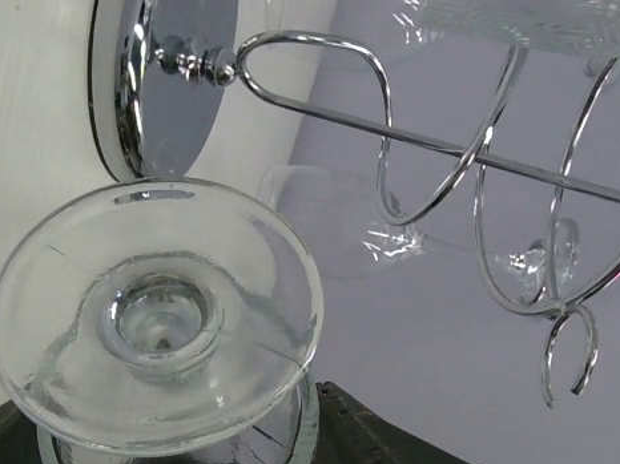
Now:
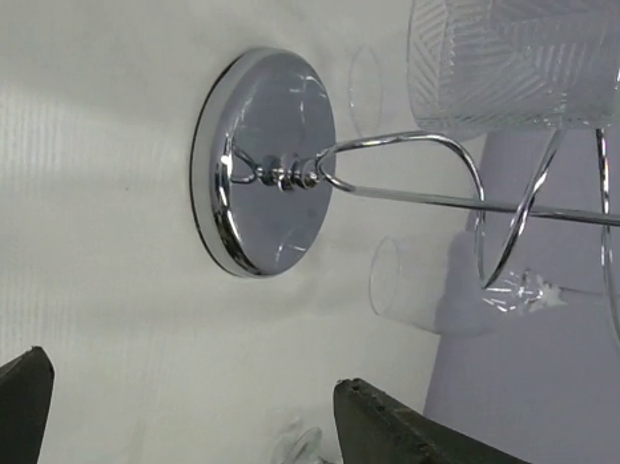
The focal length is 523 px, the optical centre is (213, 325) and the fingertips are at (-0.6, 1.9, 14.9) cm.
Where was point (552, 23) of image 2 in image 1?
out of view
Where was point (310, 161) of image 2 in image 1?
[225, 51]
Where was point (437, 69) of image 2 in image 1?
out of view
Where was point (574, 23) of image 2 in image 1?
out of view
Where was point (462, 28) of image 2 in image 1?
out of view
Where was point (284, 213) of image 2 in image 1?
[177, 116]
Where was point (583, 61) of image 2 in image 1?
out of view
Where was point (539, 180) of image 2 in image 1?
[493, 124]
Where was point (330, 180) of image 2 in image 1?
[247, 80]
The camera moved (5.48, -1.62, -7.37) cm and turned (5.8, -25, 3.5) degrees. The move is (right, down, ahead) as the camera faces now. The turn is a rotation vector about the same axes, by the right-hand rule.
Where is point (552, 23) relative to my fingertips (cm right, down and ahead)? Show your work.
In image 1: out of view, so can't triangulate
Estimated depth ≈ 17.0 cm
Right of the camera ≈ 11.2 cm
Down from the camera ≈ -10.0 cm
From the fingertips = (right, down, depth) − fingertips = (11.2, -10.0, 17.0) − (-0.6, 1.9, 14.9) = (11.8, -11.9, 2.1) cm
Between the fingers? no
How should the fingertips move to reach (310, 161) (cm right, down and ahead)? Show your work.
In image 1: (225, 51)
Lens distortion: small
With the camera's turn undone = (225, 51) rotated by (-5.8, 25, -3.5) degrees = (447, 84)
Disparity in x = 447 − 310 = 137 px
Pixels from centre = 447 − 213 = 234 px
Depth = (focal length × move right − pixels from centre × move ahead) / disparity = (523 × 5.48 − 234 × (-7.37)) / 137 = (2866.04 − (-1724.58)) / 137 = 4590.62 / 137 = 33.5 cm
Right of the camera = (x − centre x) × depth / focal length = (310 − 213) × 33.5 / 523 = 6.2 cm
Down from the camera = (y − centre y) × depth / focal length = (161 − 325) × 33.5 / 523 = -10.5 cm
From the fingertips = (right, down, depth) − fingertips = (6.2, -10.5, 33.5) − (-0.6, 1.9, 14.9) = (6.8, -12.4, 18.6) cm
Between the fingers? no
